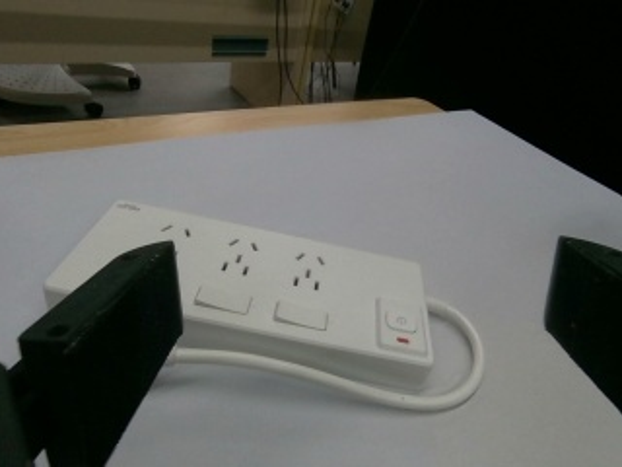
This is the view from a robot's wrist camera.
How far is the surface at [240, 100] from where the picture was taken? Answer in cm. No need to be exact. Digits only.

204

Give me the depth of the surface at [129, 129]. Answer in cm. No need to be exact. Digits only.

45

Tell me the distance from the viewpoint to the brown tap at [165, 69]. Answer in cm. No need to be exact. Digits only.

no brown tap visible

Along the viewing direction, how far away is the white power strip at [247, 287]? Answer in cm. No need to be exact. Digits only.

25

